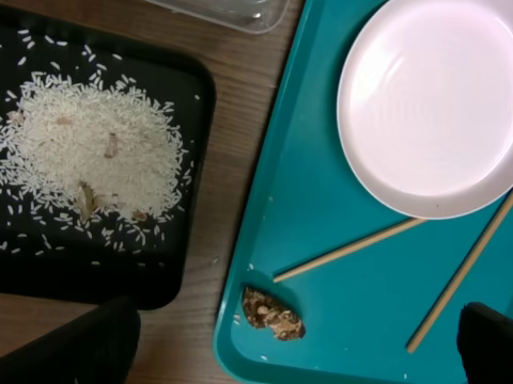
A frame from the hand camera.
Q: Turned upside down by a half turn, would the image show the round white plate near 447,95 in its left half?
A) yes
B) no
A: A
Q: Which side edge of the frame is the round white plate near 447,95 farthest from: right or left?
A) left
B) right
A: A
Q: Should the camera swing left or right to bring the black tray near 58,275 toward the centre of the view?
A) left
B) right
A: A
